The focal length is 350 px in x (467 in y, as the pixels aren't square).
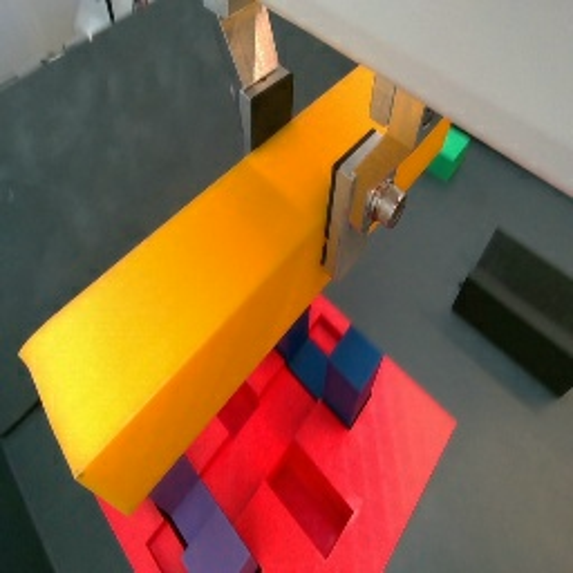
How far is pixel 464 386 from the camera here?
35.9 centimetres

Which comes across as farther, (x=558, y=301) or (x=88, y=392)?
(x=558, y=301)

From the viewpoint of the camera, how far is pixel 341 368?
0.833 ft

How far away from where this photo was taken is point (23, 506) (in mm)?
318

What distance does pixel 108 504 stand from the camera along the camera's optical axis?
268 mm

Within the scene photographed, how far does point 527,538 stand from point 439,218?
0.28m

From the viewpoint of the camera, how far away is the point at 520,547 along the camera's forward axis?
295 millimetres

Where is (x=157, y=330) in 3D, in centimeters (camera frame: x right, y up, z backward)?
(-3.9, -1.0, -11.3)

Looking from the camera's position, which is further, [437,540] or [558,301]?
[558,301]

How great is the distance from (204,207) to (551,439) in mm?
373

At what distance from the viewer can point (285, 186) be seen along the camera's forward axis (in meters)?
0.14

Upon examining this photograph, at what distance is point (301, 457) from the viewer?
29.5cm

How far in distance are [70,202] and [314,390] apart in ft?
0.97

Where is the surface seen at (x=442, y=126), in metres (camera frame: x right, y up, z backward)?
(0.092, 0.069, -0.197)

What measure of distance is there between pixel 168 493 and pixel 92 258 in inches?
8.89

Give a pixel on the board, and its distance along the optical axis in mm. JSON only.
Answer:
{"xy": [392, 439], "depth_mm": 285}

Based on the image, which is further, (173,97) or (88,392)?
(173,97)

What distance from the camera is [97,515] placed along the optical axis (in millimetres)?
315
